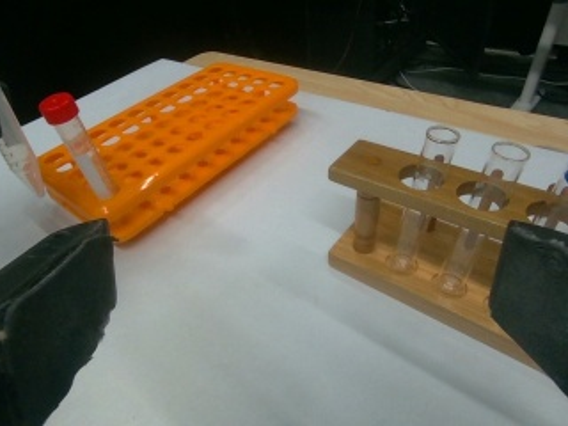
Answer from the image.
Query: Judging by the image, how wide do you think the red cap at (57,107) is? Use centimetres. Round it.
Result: 2 centimetres
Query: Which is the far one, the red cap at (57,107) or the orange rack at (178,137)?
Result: the orange rack
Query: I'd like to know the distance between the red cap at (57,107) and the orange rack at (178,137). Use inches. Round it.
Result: 5 inches
